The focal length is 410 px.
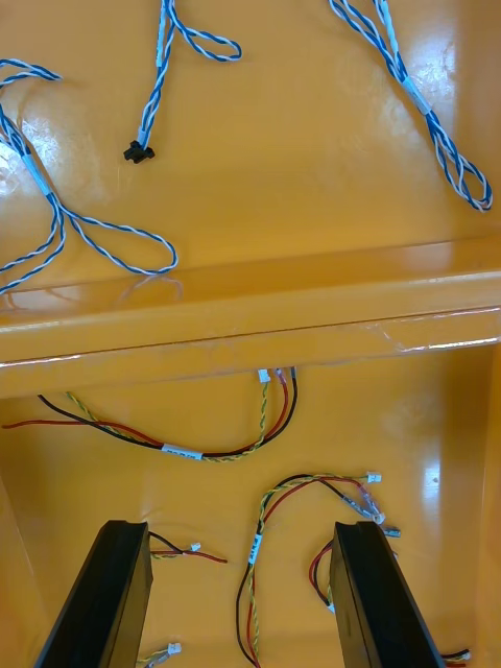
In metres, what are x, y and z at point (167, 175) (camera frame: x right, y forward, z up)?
(-0.037, 0.203, 0.078)

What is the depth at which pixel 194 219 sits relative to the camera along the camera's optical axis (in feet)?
0.688

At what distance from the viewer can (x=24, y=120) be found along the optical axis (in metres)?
0.194

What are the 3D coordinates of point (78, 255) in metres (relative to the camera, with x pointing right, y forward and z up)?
(-0.084, 0.213, 0.041)

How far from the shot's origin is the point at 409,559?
0.904ft

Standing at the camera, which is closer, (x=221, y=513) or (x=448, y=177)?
(x=448, y=177)

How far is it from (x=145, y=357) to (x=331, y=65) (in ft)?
0.523

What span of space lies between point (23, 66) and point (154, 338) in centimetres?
14.4

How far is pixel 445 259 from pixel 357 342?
6.1 centimetres

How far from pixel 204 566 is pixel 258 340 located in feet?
0.624

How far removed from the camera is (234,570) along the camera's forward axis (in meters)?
0.274

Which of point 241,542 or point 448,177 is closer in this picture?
point 448,177

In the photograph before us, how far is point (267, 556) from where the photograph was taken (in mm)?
271

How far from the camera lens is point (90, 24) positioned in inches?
7.24

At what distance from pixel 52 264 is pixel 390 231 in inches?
6.97

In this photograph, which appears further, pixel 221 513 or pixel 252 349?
pixel 221 513

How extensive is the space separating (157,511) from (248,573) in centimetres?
7.7

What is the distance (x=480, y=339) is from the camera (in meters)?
0.165

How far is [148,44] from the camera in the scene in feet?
0.613

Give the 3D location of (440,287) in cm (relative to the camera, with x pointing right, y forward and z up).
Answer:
(7.7, 15.9, 1.8)

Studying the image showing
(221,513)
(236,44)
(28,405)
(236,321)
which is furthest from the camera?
(221,513)

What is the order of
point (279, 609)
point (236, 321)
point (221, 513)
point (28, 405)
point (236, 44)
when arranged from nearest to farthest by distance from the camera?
point (236, 321) → point (236, 44) → point (28, 405) → point (221, 513) → point (279, 609)

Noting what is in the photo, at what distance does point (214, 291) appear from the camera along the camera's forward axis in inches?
6.79
